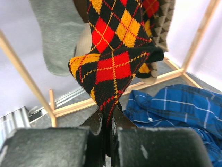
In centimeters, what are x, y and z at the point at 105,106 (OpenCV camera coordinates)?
(-0.4, 1.8, 10.9)

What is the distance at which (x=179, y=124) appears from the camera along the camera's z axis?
0.393m

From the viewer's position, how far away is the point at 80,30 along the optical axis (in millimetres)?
289

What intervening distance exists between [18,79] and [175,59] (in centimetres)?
72.7

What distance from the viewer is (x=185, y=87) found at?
0.411m

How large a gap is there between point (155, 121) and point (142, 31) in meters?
0.357

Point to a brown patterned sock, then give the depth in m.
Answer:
[163,24], 0.288 m

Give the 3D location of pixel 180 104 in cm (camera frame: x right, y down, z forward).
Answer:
(20.6, 6.1, 39.8)

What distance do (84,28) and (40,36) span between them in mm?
239

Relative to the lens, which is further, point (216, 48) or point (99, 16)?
point (216, 48)

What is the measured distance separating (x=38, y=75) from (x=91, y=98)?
0.224 metres

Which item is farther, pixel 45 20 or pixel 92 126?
pixel 45 20

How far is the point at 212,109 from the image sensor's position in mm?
387

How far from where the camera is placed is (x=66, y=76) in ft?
1.973

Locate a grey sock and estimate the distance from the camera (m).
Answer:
[60, 38], 0.294 m

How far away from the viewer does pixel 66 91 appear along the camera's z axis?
64.7 cm

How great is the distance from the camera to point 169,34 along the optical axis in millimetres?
691

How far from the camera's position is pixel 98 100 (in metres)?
0.114

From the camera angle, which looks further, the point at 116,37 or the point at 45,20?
the point at 45,20
